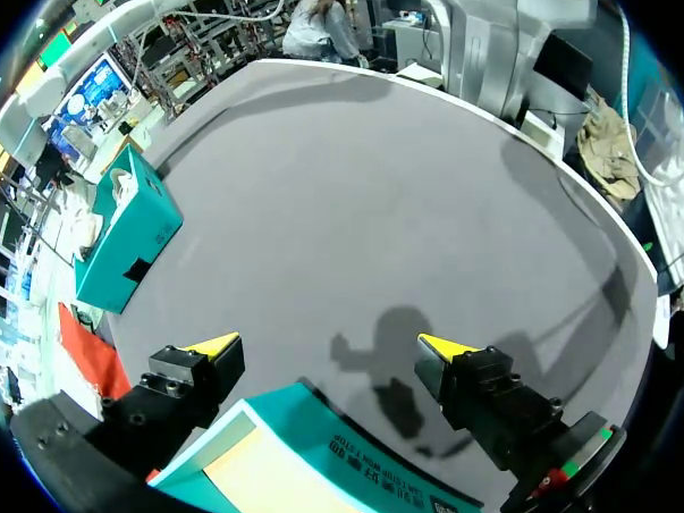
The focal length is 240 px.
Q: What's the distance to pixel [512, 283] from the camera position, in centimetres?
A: about 28.1 cm
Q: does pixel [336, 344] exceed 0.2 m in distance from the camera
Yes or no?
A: yes
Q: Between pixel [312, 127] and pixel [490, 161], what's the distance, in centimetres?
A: about 37.2 cm
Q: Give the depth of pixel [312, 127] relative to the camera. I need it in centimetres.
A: about 46.5 cm
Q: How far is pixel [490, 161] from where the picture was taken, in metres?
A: about 0.361 m
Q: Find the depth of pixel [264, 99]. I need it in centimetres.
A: about 56.7 cm
